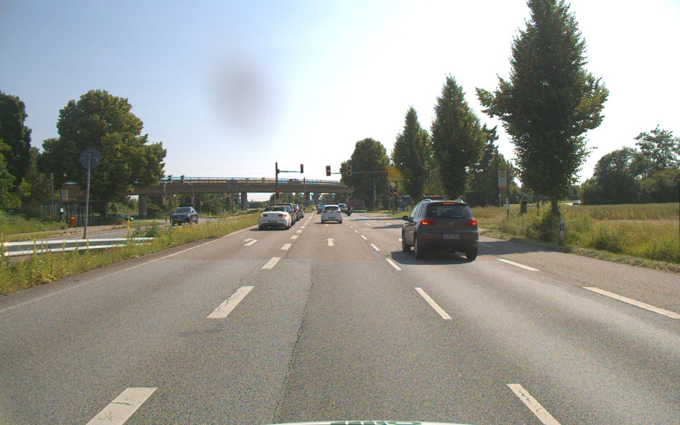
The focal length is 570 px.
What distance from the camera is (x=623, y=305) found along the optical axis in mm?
9034

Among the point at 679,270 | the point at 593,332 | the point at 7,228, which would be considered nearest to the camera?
the point at 593,332

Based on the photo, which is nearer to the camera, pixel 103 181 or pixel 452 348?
pixel 452 348

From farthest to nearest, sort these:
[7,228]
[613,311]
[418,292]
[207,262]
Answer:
1. [7,228]
2. [207,262]
3. [418,292]
4. [613,311]

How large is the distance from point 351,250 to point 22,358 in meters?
14.3

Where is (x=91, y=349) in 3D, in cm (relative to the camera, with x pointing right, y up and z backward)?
(-274, -144, -618)

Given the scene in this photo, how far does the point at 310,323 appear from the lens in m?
7.48

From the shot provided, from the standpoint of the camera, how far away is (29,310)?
834cm

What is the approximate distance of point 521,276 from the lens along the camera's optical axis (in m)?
12.7

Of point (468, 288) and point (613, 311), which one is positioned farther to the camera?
point (468, 288)

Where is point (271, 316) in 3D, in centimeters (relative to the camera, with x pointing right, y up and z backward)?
(-103, -141, -792)

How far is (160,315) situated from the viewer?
26.2ft

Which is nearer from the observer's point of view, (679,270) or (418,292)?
(418,292)

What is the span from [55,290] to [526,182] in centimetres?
2228

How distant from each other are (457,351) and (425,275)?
6.61 meters

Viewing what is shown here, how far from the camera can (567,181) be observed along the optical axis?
89.0 ft

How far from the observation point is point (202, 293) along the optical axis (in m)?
10.0

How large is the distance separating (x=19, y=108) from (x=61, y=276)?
170 ft

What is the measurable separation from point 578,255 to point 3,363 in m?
17.0

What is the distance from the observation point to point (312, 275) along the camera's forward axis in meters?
12.6

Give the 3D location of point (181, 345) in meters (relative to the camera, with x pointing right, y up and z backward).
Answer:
(-1.81, -1.44, -6.33)

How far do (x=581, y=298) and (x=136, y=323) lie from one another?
281 inches

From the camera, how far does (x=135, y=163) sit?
212ft
